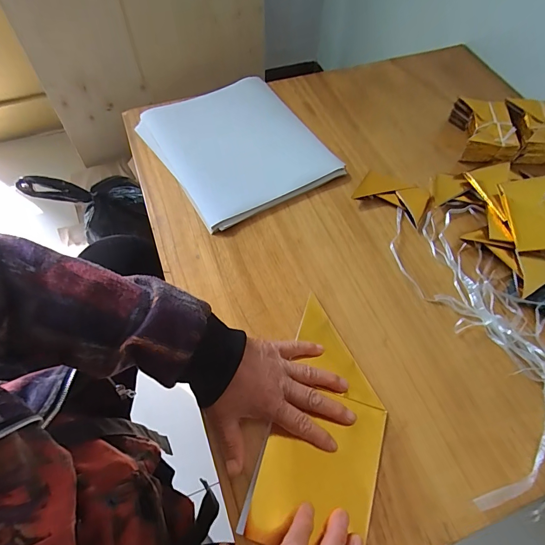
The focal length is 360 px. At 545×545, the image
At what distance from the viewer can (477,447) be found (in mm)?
352

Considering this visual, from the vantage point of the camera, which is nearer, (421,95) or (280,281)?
(280,281)

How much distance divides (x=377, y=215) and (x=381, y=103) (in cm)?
23.4

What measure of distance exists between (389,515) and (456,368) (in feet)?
0.538

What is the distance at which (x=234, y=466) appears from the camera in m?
0.322

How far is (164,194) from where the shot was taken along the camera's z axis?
1.626ft

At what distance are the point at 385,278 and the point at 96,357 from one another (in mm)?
326

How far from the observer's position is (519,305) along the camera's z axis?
1.358 feet

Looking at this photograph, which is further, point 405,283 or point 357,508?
point 405,283

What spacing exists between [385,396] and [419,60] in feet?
2.015

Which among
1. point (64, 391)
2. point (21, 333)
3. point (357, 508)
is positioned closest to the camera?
point (21, 333)

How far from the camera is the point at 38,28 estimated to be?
0.865 m

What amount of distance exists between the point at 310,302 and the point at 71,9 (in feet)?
2.988

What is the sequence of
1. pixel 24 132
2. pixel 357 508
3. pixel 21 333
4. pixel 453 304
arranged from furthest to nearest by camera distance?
pixel 24 132 > pixel 453 304 > pixel 357 508 > pixel 21 333

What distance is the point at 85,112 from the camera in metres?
0.949

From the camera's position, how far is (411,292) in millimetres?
434

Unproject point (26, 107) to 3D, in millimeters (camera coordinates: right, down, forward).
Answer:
(-702, -471, 1024)

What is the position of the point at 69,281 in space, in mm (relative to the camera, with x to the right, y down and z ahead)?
(-157, 7, 277)

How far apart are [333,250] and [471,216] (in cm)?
20.0

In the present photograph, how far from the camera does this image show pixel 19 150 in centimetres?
108.3

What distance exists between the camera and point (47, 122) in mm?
1053

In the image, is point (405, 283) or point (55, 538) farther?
point (405, 283)

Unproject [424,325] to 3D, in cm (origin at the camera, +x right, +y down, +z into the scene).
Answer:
(17.6, 6.1, 41.5)
